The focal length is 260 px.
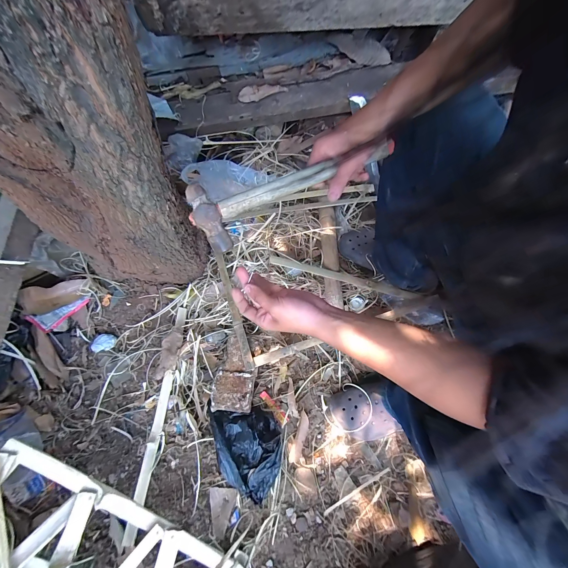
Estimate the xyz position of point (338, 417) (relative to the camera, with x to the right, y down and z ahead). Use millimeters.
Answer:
(124, 306, 586)

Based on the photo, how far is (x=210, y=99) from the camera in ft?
2.62

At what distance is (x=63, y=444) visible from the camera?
62.3cm

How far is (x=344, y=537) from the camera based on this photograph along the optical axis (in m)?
0.55

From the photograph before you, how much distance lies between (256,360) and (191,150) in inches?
25.34

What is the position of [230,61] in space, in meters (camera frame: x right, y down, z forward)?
(-0.171, -0.715, 0.824)

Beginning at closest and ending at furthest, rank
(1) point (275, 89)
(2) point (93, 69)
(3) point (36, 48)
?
(3) point (36, 48) < (2) point (93, 69) < (1) point (275, 89)

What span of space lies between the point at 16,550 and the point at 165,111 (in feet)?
3.37

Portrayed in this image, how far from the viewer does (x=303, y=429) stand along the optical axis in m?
0.61

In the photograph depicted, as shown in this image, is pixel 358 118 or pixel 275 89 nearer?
pixel 358 118

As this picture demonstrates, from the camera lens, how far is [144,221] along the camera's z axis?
0.45 meters

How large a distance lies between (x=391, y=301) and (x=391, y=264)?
0.340ft

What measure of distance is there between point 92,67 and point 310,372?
662 millimetres

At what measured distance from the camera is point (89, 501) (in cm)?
46.5

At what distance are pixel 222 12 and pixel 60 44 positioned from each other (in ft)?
1.95

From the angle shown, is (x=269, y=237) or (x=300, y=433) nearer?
(x=300, y=433)

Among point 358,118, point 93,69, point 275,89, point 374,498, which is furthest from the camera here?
point 275,89

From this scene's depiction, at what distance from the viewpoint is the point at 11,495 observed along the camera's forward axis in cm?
58.2

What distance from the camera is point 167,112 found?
0.77 meters

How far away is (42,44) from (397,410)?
27.53 inches

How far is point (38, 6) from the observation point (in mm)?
219

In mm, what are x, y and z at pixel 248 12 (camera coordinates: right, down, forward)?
(-87, -664, 627)

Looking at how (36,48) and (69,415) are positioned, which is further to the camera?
(69,415)
